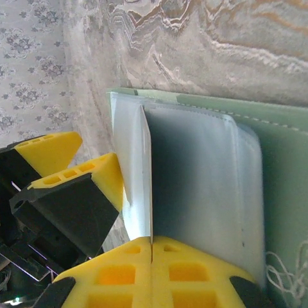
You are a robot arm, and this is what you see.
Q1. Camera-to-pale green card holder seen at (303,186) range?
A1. About 5.2 centimeters

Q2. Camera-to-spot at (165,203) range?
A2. About 10.5 centimeters

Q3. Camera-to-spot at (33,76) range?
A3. About 58.7 centimeters

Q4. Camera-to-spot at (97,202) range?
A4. About 15.7 centimeters

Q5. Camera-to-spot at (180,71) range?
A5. About 9.5 centimeters

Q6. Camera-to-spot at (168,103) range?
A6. About 9.8 centimeters

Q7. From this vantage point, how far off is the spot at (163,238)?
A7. About 8.8 centimeters

